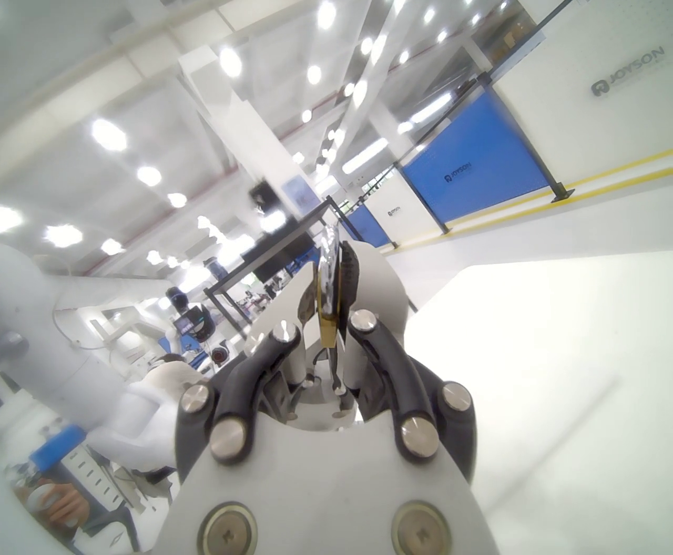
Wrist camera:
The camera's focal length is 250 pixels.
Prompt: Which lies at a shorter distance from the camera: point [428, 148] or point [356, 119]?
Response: Point [428, 148].

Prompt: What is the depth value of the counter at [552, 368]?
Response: 0.30 meters.

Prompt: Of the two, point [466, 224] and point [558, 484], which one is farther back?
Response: Point [466, 224].

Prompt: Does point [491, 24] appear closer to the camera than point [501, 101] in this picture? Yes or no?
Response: No.

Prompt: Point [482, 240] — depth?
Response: 2.35 meters.

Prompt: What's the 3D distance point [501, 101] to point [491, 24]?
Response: 3.82 meters.

